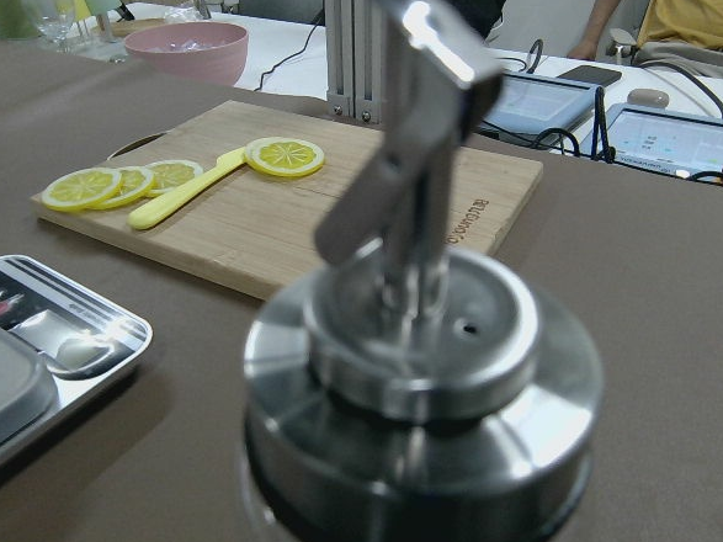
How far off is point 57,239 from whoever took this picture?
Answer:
approx. 41.1 cm
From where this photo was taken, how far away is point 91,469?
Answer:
approx. 25.5 cm
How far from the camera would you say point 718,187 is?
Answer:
approx. 46.1 cm
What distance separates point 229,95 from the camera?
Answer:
approx. 65.4 cm
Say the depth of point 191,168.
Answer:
approx. 45.6 cm
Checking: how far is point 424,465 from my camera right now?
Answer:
approx. 6.8 cm
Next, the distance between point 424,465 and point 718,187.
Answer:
approx. 49.3 cm
